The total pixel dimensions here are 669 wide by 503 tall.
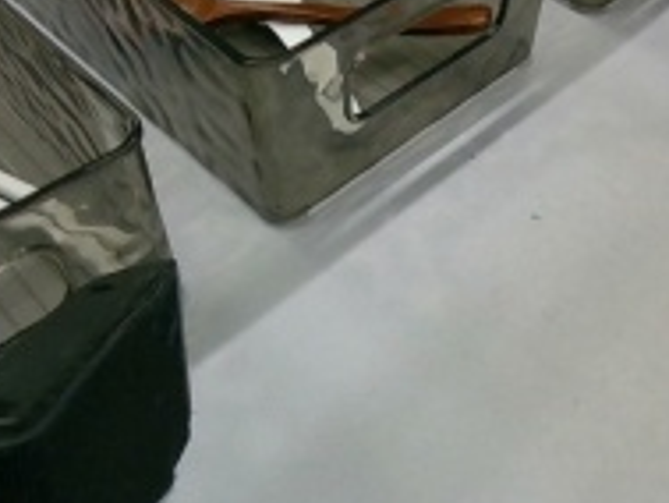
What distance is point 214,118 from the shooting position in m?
0.267

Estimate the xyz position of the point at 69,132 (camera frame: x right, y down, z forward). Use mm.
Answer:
(-89, -40, 271)

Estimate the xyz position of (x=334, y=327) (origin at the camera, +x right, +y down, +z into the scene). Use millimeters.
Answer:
(1, 26, 259)

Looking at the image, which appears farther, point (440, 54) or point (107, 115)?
point (440, 54)

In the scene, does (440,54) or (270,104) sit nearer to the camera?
(270,104)

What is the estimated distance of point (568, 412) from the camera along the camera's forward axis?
23.7 cm

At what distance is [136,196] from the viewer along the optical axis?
0.218 metres

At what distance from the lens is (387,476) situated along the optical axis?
228 millimetres

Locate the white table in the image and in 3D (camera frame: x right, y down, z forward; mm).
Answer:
(656, 125), at (136, -53, 312)

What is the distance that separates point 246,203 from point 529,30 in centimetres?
14.2

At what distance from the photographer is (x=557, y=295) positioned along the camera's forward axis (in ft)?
0.864

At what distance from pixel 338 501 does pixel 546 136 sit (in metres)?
0.171

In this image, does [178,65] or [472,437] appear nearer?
[472,437]

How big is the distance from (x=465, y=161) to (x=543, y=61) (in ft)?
0.241

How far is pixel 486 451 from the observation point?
0.231 meters

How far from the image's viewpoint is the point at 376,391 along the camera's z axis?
0.245m

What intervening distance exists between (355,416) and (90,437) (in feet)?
0.566

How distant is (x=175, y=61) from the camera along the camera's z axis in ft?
0.871
